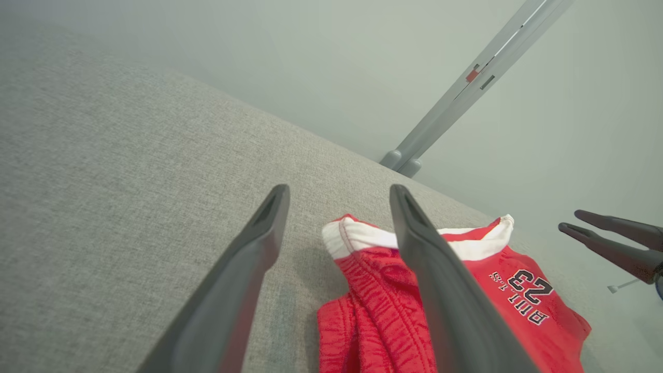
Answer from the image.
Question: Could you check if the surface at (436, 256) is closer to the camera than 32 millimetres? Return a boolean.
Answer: false

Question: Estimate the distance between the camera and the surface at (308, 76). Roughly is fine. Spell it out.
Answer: five hundred forty-two millimetres

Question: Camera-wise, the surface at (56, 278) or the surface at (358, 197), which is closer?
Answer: the surface at (56, 278)

